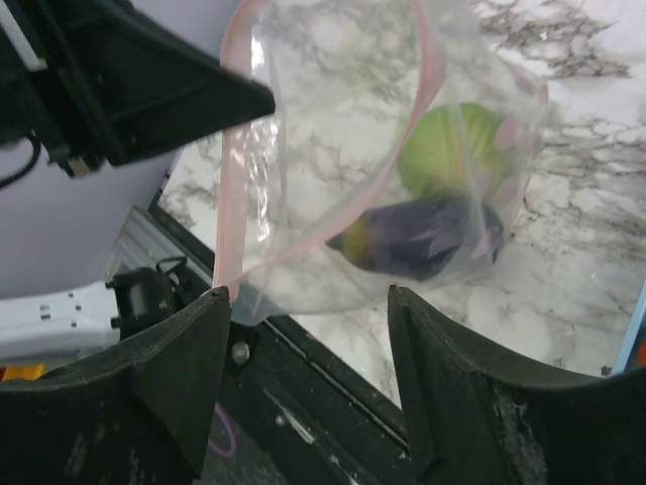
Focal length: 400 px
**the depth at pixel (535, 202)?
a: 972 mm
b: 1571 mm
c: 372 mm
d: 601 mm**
c: 372 mm

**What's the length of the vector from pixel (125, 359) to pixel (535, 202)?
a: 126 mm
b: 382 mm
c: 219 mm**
b: 382 mm

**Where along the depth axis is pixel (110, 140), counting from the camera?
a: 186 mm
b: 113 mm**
a: 186 mm

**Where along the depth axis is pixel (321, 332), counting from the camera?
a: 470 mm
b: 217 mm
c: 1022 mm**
a: 470 mm

